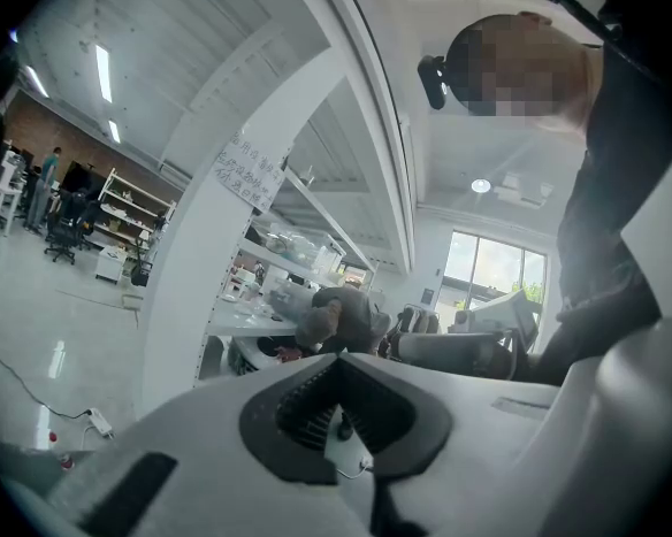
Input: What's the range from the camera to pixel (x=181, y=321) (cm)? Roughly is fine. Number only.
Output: 46
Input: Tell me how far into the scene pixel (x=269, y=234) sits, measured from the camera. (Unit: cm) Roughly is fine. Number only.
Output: 147
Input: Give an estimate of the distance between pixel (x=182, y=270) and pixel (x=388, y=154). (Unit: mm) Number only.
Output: 2008
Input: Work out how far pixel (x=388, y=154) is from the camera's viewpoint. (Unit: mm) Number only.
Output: 1634
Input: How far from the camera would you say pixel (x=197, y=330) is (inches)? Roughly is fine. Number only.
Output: 21
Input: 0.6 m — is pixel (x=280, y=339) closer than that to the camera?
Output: No
